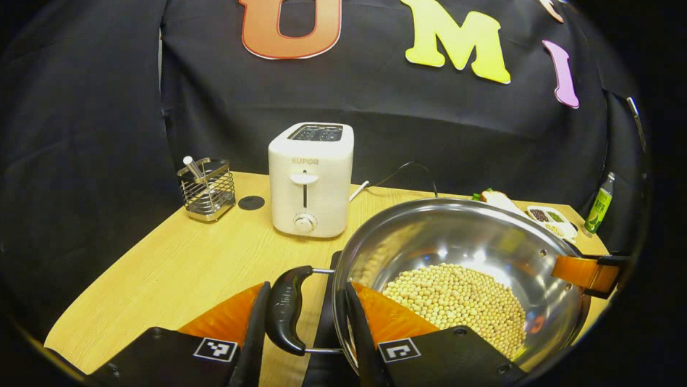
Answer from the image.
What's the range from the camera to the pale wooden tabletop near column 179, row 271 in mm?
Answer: about 231 millimetres
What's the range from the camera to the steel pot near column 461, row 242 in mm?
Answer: about 242 millimetres
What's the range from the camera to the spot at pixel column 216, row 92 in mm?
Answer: about 489 millimetres
